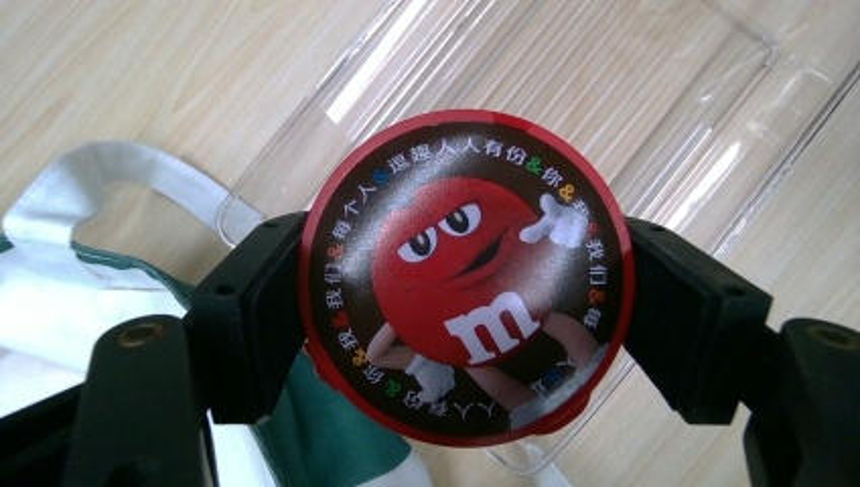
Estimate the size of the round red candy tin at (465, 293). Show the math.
Real size: about 5.7 cm
Opposite edges: (465, 110), (465, 445)
Size in pixels = 445 - 110 = 335 px
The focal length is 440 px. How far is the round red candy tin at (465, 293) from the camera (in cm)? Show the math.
Depth = focal length * real size / size in pixels = 440 * 5.7 / 335 = 7.5 cm
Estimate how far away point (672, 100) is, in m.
0.243
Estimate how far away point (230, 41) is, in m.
0.250
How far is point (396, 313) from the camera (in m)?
0.075
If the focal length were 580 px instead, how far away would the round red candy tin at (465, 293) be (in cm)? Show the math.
Depth = focal length * real size / size in pixels = 580 * 5.7 / 335 = 9.9 cm
